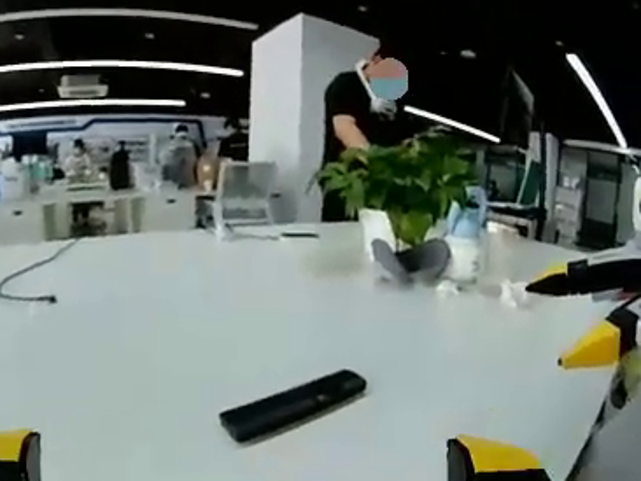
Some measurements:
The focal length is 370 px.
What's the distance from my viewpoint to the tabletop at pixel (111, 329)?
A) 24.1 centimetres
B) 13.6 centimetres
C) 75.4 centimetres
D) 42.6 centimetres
D
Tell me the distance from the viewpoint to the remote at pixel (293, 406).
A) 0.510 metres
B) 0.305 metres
B
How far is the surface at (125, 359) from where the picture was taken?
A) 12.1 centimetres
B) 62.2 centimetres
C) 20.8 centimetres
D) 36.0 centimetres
D
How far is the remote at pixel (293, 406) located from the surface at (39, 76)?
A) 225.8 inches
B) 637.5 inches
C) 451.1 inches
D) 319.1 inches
A
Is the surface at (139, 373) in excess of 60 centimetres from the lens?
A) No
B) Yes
A
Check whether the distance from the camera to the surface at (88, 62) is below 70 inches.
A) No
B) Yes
A
